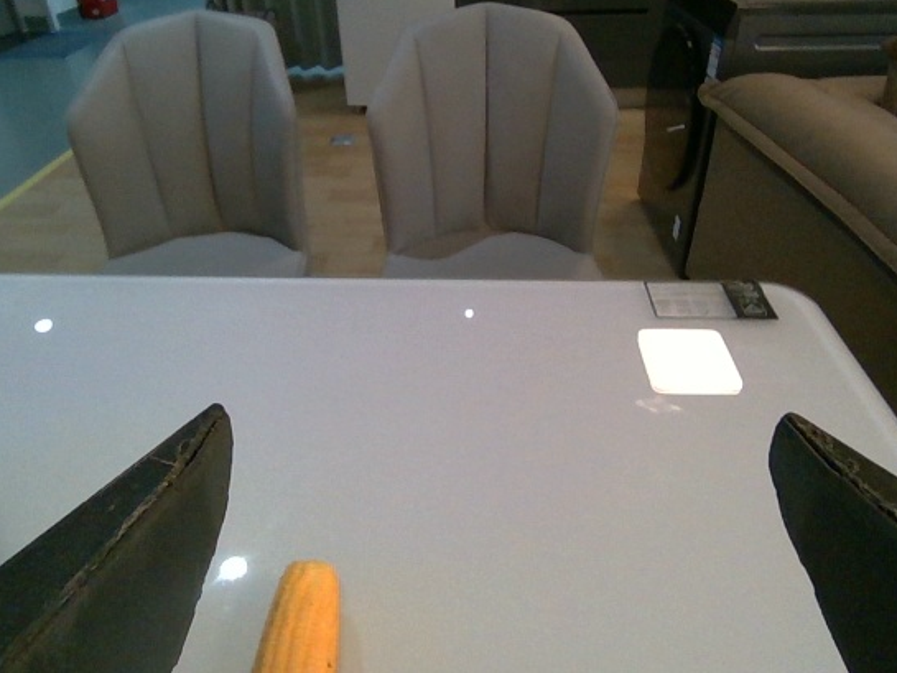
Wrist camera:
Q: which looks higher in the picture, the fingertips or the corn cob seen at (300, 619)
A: the fingertips
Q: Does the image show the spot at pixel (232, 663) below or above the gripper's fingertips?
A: below
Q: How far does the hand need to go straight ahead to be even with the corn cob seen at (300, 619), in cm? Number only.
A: 15.1
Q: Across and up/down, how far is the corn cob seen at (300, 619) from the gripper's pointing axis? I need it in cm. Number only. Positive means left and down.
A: [9.2, 28.3]
